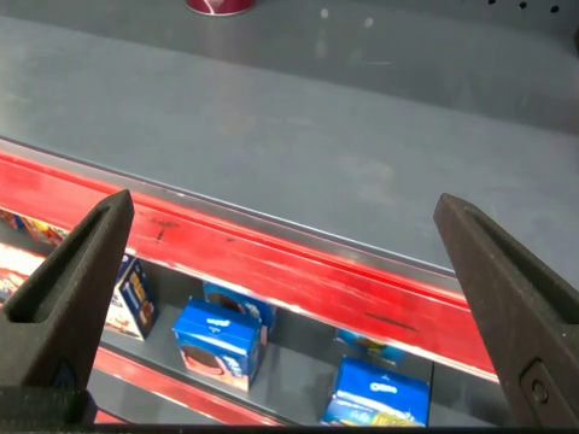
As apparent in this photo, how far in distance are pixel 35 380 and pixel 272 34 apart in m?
0.278

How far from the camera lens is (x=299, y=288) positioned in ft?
0.631

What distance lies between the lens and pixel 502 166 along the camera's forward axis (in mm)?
215

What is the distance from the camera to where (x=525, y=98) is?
0.832ft

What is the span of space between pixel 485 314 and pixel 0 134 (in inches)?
9.74

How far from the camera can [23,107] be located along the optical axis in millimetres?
224

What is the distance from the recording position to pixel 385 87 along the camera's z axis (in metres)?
0.254

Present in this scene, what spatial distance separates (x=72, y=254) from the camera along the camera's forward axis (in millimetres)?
89

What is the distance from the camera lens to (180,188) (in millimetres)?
189

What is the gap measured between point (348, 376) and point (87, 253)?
373mm

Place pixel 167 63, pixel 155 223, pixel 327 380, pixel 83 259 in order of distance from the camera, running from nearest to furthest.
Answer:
pixel 83 259, pixel 155 223, pixel 167 63, pixel 327 380

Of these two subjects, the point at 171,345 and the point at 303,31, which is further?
the point at 171,345

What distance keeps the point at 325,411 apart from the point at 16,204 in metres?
0.375

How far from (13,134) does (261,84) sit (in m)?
0.145

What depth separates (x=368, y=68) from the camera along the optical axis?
268 millimetres

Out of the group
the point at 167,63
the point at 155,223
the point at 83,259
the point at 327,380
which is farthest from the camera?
the point at 327,380

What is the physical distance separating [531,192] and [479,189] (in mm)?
25

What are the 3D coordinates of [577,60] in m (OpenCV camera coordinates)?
(0.190, -0.104, 0.280)

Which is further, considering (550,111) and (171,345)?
(171,345)

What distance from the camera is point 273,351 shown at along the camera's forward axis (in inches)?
21.12

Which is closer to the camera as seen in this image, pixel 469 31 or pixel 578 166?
pixel 578 166

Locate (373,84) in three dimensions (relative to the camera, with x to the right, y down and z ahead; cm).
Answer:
(5.2, -8.3, 25.5)

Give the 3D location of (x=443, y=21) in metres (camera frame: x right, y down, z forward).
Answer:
(0.116, -0.149, 0.311)
